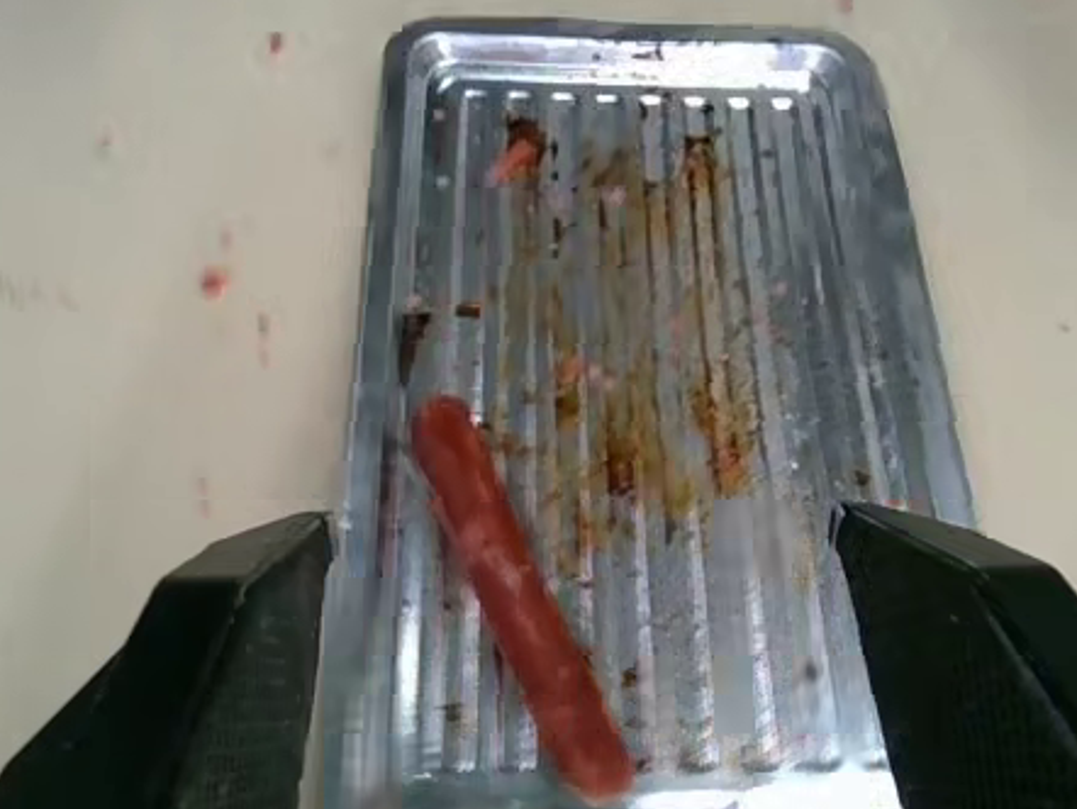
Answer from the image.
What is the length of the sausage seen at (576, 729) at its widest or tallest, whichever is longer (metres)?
Estimated 0.092m.
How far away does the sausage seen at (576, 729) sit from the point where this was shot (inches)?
It's 7.5in away.
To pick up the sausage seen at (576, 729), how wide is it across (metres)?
I'd estimate 0.013m.
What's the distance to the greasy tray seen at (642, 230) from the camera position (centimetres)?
Its depth is about 25.0cm.
